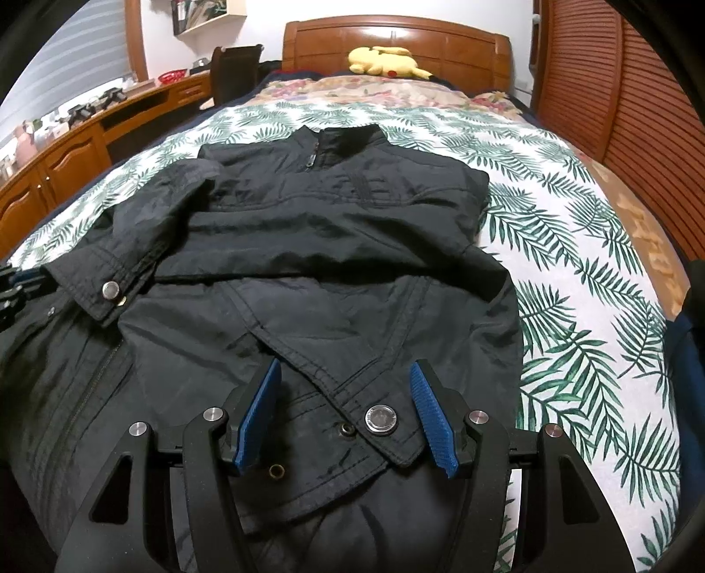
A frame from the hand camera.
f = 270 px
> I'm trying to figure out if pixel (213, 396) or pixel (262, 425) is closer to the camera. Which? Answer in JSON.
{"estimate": "pixel (262, 425)"}
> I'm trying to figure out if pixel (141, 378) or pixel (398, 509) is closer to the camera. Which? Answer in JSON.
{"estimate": "pixel (398, 509)"}
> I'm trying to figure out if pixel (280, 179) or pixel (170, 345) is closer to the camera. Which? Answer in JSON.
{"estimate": "pixel (170, 345)"}
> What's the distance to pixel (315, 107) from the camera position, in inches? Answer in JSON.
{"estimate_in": 29.1}
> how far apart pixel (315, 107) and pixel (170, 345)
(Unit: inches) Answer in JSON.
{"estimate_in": 34.6}
